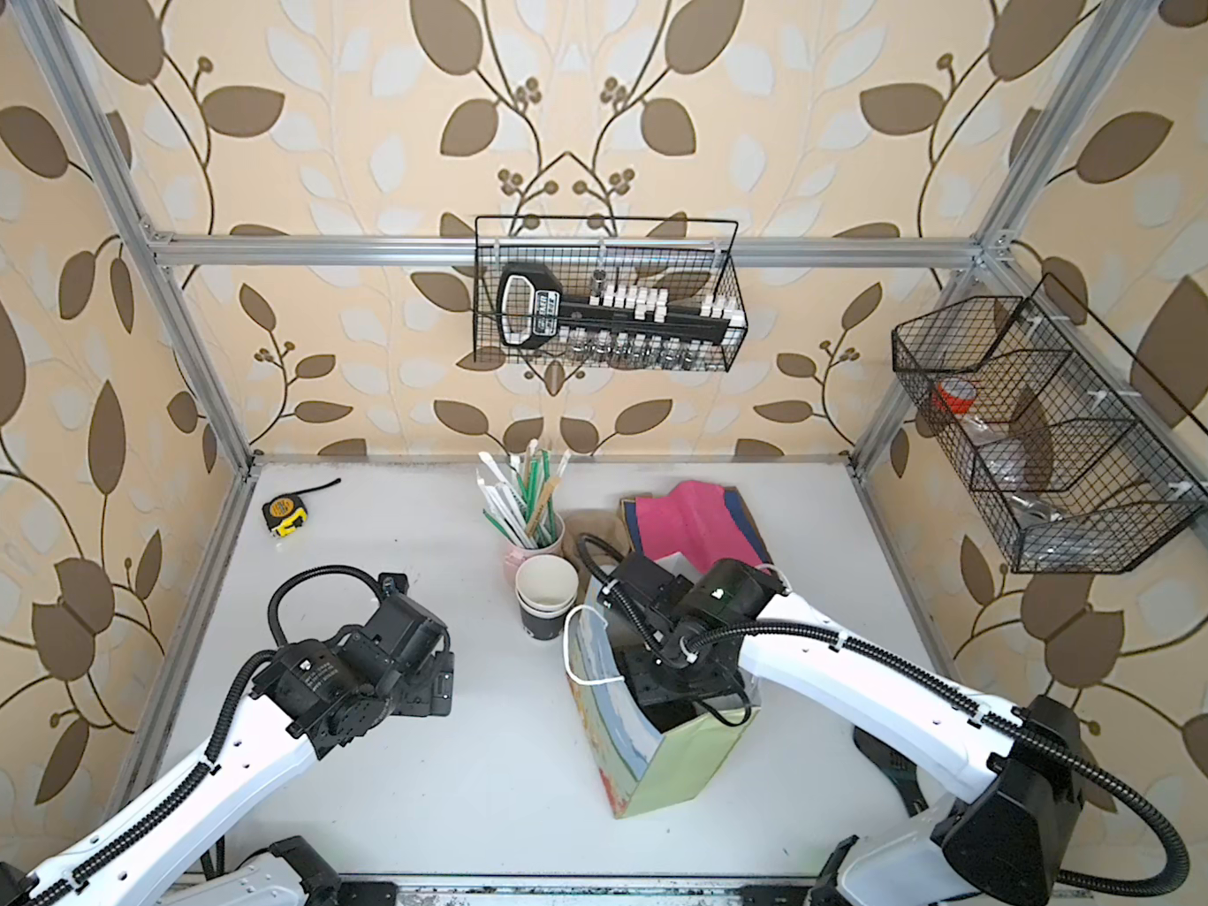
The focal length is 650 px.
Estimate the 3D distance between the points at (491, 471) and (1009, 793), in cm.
66.7
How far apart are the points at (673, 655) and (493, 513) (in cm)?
37.2
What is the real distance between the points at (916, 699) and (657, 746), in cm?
25.1
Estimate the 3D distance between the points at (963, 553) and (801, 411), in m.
0.35
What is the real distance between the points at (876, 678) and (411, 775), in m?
0.89
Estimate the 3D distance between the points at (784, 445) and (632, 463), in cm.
29.4
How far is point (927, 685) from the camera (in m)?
0.45
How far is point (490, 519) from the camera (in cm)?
89.7
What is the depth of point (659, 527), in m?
1.07
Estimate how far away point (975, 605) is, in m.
0.97
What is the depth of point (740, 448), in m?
1.24
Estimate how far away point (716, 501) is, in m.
1.09
